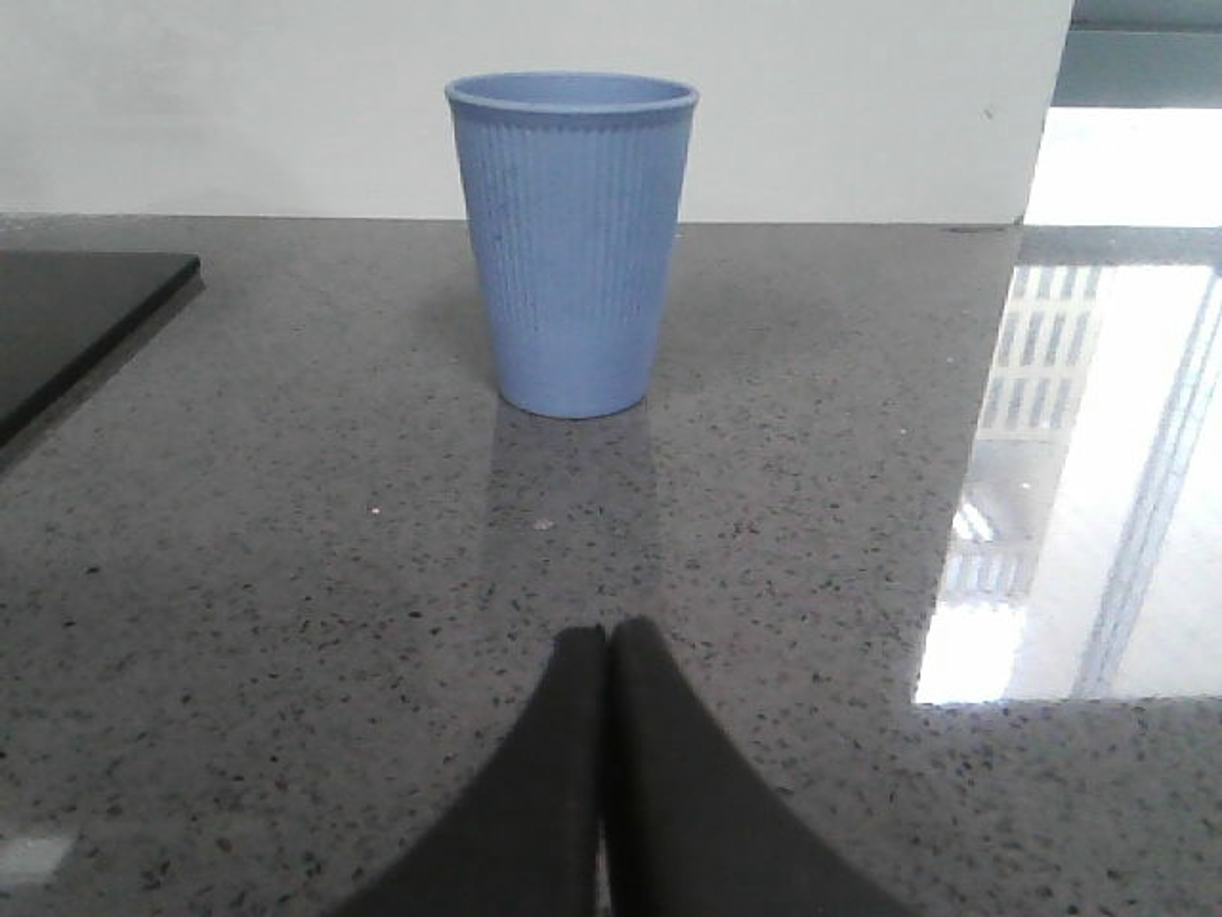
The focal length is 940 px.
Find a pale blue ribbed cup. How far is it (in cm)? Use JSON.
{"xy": [568, 239], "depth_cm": 29.1}
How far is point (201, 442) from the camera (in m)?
0.312
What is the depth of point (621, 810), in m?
0.089
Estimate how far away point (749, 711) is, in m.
0.209
